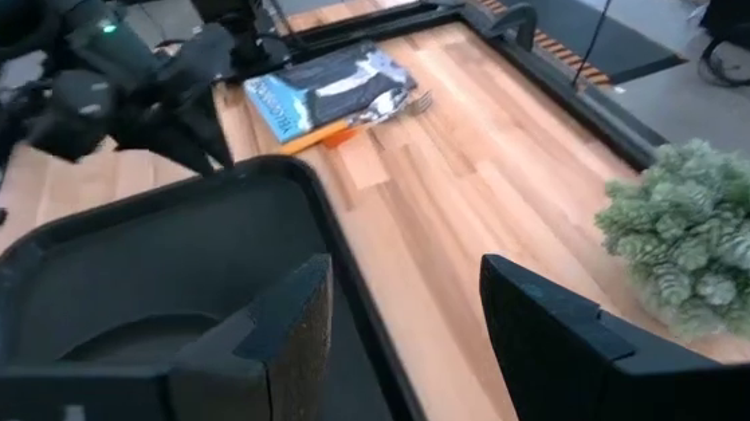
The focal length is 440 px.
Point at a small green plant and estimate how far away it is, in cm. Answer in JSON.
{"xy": [701, 225], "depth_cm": 30.7}
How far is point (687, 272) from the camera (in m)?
0.298
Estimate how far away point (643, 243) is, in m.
0.323
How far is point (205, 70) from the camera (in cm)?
30.3
